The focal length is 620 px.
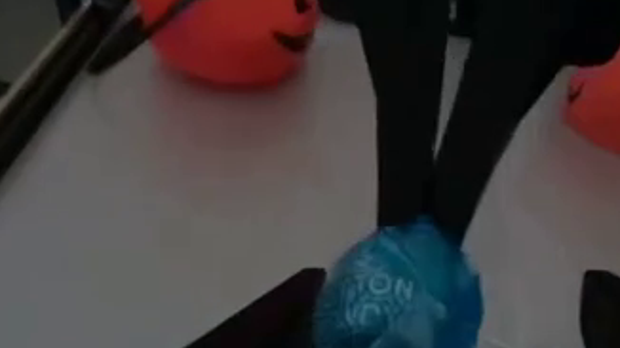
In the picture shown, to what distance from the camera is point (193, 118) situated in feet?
1.753

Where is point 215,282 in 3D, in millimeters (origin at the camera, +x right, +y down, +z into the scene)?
(-60, 71, 414)

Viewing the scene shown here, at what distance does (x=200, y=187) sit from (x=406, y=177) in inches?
15.29

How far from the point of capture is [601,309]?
91 mm

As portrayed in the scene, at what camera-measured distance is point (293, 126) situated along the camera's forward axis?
21.07 inches

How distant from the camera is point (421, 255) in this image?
94mm

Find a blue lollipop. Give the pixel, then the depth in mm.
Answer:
[394,314], 88 mm

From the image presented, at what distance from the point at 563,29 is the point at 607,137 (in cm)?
48.4

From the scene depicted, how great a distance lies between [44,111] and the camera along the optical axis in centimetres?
52.2

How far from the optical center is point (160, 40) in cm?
53.4

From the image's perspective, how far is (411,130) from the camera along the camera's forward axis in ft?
0.335

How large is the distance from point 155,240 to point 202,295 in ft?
0.189

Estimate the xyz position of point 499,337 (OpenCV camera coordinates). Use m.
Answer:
(0.125, 0.109, 0.392)

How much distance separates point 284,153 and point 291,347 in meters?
0.431

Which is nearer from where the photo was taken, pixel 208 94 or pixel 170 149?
pixel 170 149

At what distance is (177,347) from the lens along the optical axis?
0.380m

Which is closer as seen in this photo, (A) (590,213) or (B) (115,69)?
(A) (590,213)

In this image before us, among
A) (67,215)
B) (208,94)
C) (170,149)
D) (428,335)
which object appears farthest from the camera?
(208,94)
